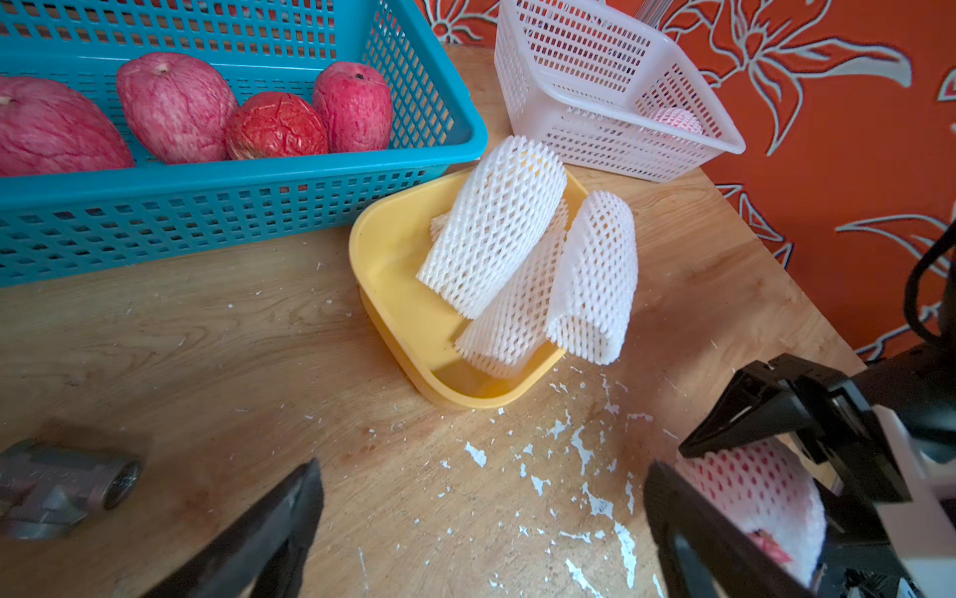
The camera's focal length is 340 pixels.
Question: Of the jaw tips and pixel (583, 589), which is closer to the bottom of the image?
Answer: Pixel (583, 589).

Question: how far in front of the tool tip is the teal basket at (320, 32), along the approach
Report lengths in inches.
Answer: About 14.1 inches.

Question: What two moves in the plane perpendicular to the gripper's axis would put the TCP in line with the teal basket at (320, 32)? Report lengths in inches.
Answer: Left: 6.7 inches, up: 6.1 inches.

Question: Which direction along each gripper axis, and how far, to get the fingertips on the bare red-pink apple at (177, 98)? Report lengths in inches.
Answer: Left: 8.1 inches, up: 3.7 inches, forward: 7.6 inches.

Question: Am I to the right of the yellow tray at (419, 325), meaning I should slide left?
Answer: Yes.

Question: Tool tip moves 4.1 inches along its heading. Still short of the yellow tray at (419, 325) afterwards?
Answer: Yes.

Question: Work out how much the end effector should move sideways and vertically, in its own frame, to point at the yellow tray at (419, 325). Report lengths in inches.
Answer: Left: 2.1 inches, down: 2.4 inches.

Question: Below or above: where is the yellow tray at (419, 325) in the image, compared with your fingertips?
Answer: Above.

